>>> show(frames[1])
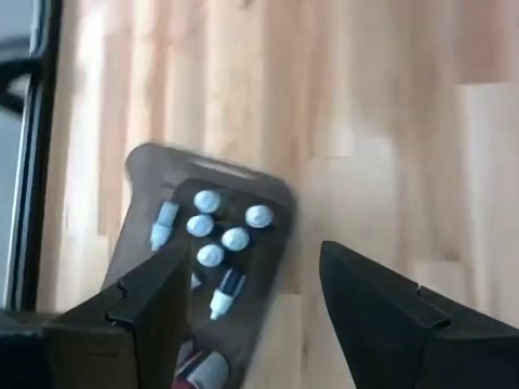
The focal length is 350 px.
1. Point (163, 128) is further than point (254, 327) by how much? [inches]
Approx. 1.9 inches
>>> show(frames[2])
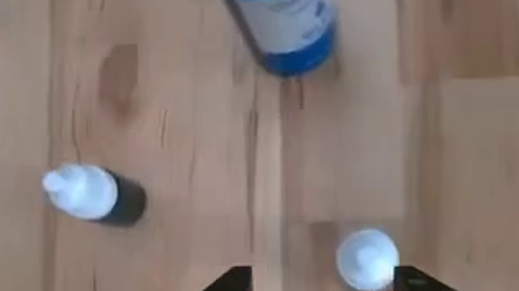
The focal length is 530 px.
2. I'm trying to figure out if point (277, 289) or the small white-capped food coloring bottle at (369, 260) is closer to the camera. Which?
The small white-capped food coloring bottle at (369, 260)
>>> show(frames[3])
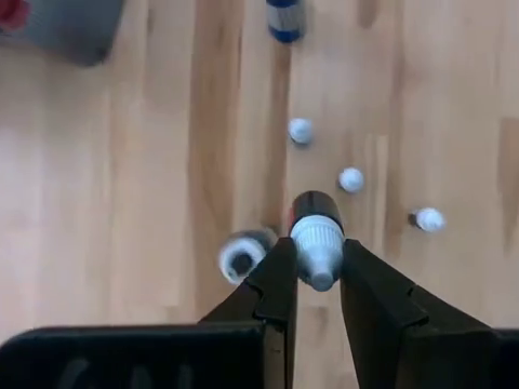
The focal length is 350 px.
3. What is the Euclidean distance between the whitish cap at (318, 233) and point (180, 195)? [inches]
Approx. 9.2 inches
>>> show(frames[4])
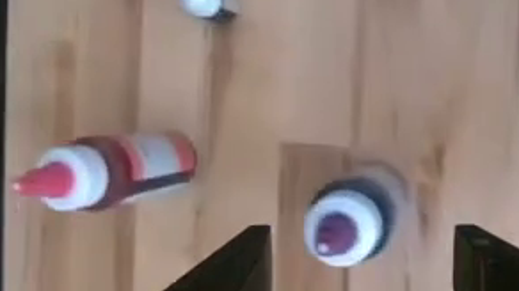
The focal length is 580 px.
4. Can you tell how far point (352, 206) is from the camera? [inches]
Approx. 8.2 inches
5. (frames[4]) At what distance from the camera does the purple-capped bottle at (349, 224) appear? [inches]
Approx. 8.0 inches
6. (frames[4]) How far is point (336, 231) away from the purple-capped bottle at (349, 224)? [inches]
Approx. 0.2 inches
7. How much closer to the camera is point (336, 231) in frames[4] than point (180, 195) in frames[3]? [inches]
4.5 inches
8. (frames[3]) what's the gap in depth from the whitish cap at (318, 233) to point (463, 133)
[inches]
Approx. 7.2 inches
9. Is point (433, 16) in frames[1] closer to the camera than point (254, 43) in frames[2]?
No
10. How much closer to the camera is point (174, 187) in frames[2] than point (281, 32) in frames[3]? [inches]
3.5 inches
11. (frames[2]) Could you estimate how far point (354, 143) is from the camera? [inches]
Approx. 7.6 inches
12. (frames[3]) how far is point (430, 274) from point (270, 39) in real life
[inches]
Approx. 9.8 inches
